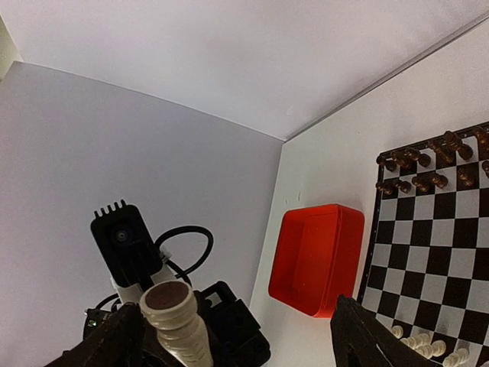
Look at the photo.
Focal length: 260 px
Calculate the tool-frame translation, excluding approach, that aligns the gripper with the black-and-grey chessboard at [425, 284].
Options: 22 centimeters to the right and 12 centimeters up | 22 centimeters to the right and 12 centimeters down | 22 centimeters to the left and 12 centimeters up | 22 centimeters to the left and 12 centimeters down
22 centimeters to the right and 12 centimeters down

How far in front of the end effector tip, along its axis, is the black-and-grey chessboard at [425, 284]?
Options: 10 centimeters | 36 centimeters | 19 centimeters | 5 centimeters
10 centimeters

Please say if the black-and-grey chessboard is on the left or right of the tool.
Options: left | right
right

